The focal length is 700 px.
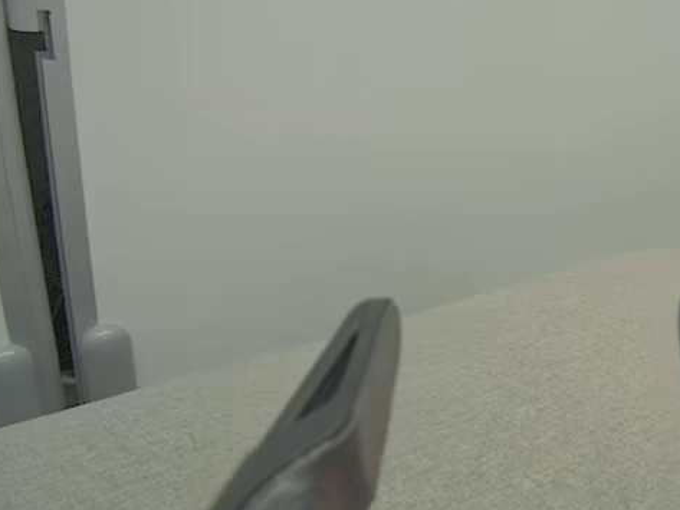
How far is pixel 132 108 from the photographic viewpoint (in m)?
0.636

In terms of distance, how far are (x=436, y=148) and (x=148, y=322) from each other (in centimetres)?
33.1

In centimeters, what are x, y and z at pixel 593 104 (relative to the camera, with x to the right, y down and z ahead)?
(31.7, -19.7, 86.5)

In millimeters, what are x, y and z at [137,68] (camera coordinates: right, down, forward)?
(-152, -147, 624)

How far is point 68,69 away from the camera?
23.80 inches

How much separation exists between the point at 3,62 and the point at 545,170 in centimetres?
56.6

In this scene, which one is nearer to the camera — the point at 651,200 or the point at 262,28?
the point at 262,28

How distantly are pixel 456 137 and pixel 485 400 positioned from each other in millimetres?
481

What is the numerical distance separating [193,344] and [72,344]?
101mm

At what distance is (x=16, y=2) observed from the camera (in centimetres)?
57.6

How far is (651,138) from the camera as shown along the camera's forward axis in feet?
3.103

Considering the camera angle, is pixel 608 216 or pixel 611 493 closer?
pixel 611 493

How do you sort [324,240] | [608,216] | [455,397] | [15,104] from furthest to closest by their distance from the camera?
[608,216]
[324,240]
[15,104]
[455,397]

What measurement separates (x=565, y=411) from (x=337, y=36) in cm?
45.4

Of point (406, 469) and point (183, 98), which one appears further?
point (183, 98)

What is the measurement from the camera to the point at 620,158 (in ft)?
3.051

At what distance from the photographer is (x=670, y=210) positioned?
1.035 meters

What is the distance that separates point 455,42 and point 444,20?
0.99 inches

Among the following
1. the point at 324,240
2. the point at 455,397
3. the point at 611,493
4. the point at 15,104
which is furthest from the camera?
the point at 324,240

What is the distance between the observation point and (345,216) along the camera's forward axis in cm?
76.5

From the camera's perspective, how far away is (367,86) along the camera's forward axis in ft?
2.351

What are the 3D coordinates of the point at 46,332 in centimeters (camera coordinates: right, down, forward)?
(-23.8, 6.6, 68.7)

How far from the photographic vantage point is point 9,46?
59.4 centimetres
